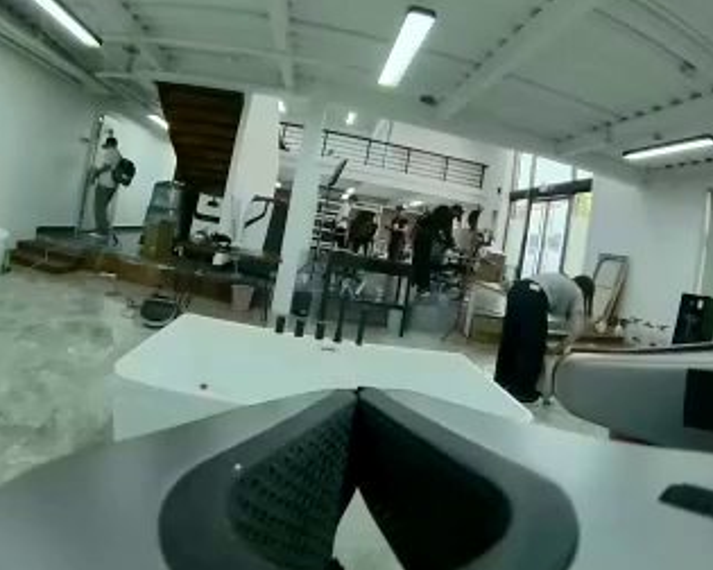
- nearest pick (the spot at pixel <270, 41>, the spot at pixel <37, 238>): The spot at pixel <270, 41>.
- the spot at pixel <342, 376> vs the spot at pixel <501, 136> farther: The spot at pixel <501, 136>.
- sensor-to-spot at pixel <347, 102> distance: 3.8 m.
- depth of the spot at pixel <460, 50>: 2.5 m.
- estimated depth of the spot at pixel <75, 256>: 3.6 m.
